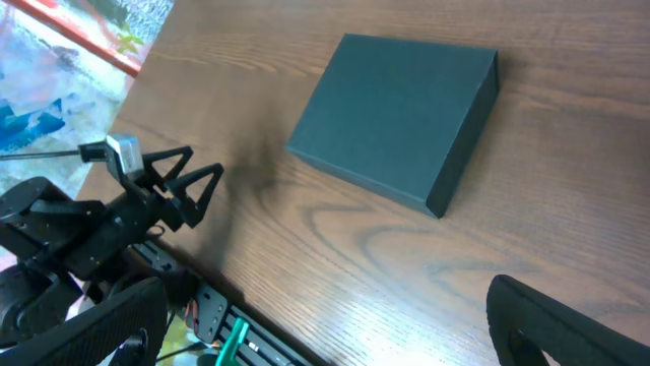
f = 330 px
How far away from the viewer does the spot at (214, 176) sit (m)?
Somewhere near 0.439 m.
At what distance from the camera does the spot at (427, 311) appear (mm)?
Depth: 378 mm.
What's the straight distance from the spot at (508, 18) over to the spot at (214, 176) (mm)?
Roughly 442 mm in a straight line.
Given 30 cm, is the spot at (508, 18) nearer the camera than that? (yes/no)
No.
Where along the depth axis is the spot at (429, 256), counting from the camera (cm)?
It's about 39.4 cm away.
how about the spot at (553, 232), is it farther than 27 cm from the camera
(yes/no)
Yes.
